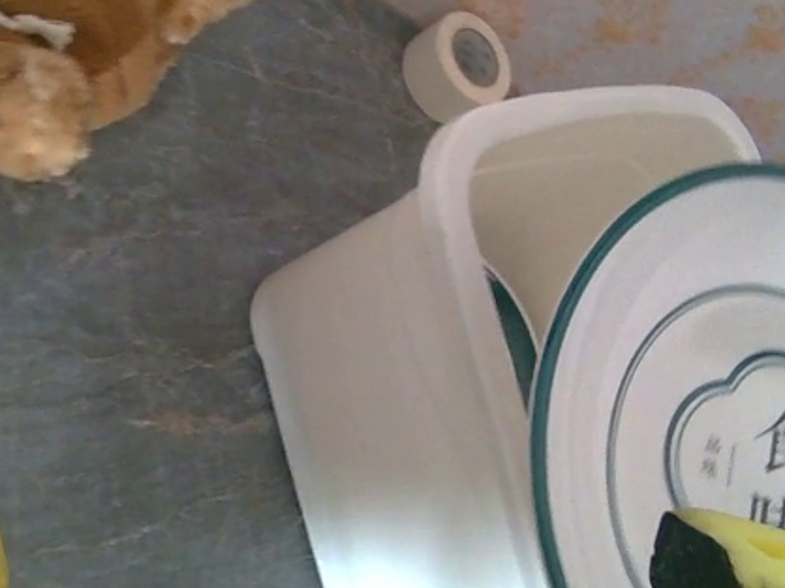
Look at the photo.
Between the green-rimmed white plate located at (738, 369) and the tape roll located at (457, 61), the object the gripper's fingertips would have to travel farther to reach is the tape roll.
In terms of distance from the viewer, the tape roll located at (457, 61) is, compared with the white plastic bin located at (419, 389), farther.
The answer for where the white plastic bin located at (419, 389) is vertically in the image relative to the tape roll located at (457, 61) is down.
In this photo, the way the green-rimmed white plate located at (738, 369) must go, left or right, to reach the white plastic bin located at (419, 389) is left.
